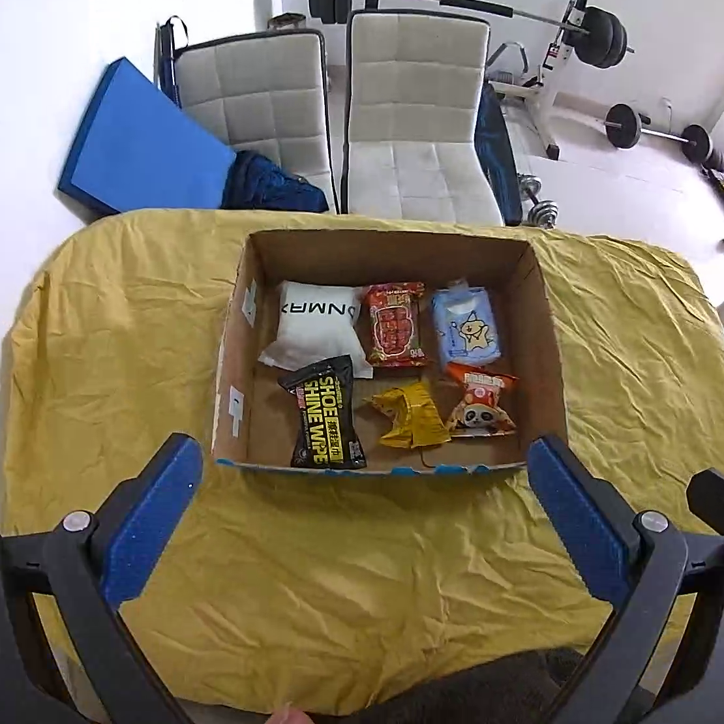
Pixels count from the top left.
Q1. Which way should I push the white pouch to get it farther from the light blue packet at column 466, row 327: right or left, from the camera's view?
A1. Left.

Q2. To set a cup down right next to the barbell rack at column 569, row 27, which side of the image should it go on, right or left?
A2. Right.

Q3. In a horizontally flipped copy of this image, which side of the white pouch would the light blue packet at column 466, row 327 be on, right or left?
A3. Left.

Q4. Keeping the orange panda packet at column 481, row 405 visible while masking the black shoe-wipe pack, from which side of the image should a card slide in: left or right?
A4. Left.

